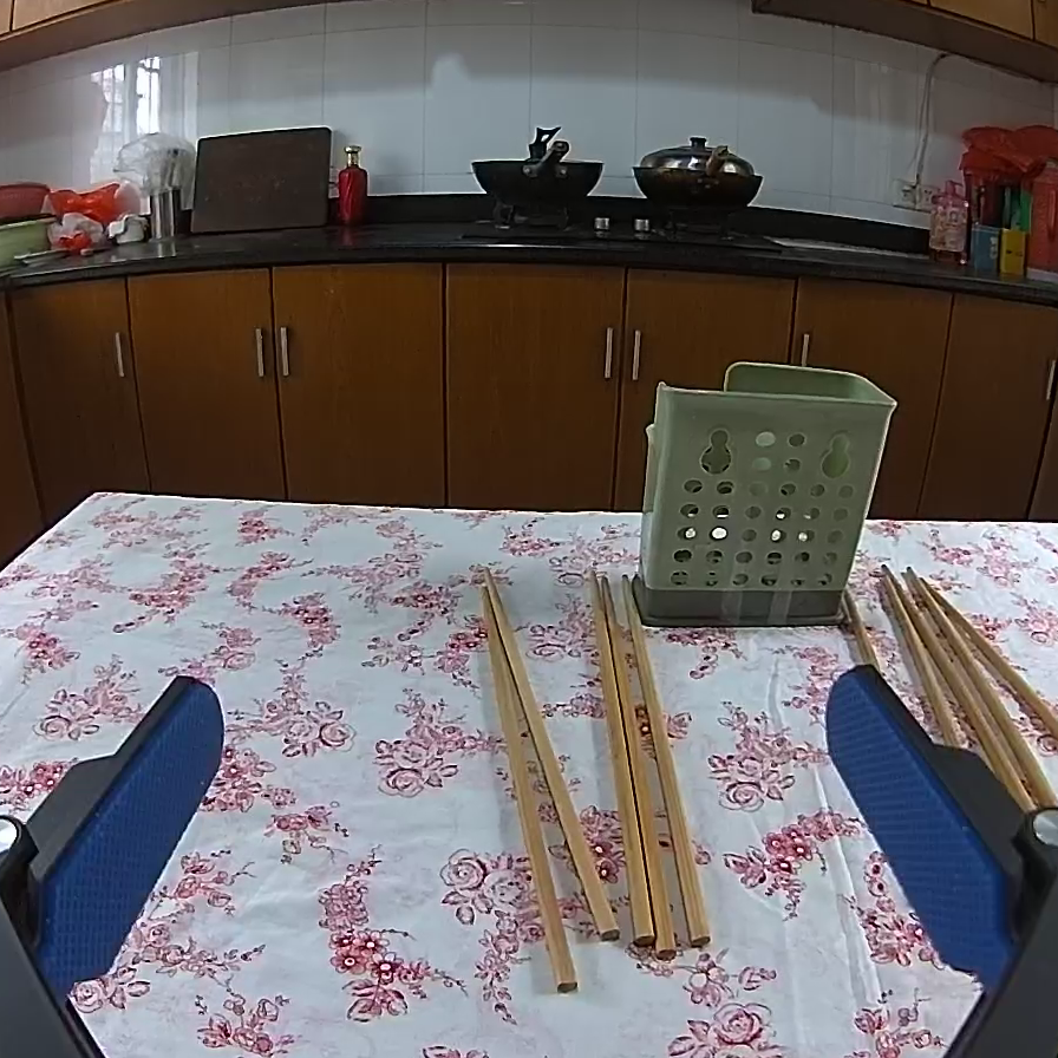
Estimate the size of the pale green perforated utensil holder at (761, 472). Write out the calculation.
Physical span ~ 15.3 cm
Edges: (755, 625), (775, 365)
Apparent span = sqrt((775 - 755)**2 + (625 - 365)**2) = 261 px
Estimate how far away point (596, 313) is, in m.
1.47
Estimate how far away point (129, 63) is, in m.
1.75
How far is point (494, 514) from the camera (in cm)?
53.4
